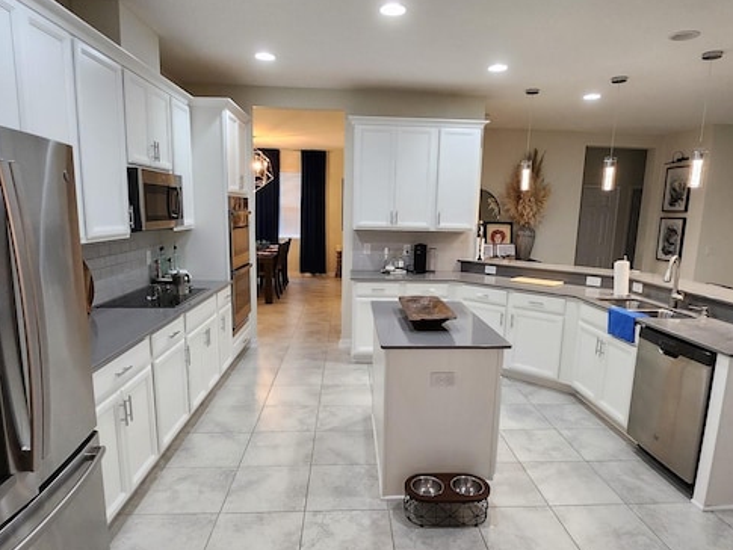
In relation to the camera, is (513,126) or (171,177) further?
(513,126)

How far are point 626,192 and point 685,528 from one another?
6105mm

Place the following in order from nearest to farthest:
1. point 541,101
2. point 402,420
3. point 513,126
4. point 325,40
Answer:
point 402,420 → point 325,40 → point 541,101 → point 513,126

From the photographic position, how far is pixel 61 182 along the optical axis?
1.54 metres

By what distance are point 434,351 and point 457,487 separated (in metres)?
0.72

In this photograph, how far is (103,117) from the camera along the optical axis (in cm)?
252

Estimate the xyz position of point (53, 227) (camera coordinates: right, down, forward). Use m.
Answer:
(-0.99, -0.15, 1.47)

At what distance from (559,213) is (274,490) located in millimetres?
5898

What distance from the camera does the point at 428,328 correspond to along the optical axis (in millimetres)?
2509

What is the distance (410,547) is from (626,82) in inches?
166

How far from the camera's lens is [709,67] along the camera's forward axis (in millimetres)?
3577

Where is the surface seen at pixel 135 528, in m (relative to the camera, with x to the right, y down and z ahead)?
(-1.11, 1.22, 2.15)

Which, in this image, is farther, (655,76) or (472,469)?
(655,76)

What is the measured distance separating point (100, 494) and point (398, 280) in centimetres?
311

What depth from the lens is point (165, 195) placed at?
10.6 feet

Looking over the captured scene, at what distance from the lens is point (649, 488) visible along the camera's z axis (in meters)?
2.48

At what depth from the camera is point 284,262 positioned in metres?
8.74

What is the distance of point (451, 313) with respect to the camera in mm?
2573

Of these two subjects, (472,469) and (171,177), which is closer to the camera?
(472,469)

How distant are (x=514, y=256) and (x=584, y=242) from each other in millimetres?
1644

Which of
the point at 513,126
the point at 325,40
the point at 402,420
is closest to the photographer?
the point at 402,420

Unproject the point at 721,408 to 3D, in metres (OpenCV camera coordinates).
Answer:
(1.81, 0.68, 2.22)

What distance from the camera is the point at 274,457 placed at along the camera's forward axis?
9.13 feet
